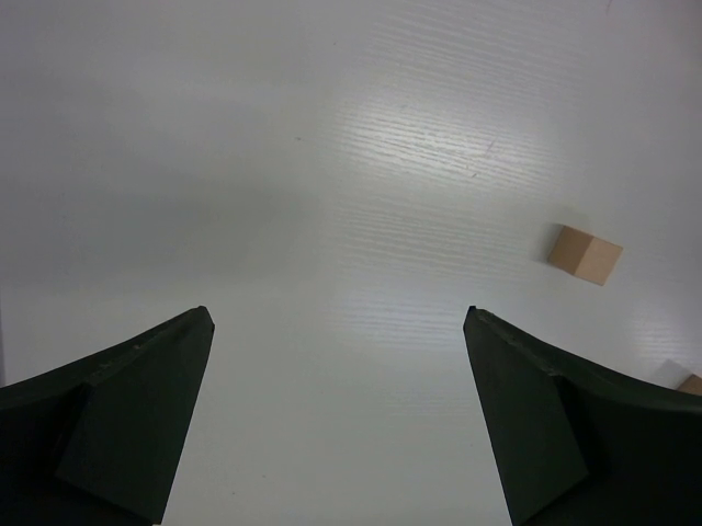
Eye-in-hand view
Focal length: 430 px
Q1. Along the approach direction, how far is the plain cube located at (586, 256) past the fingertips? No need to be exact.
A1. 11 centimetres

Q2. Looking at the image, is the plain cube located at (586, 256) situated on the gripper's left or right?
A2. right

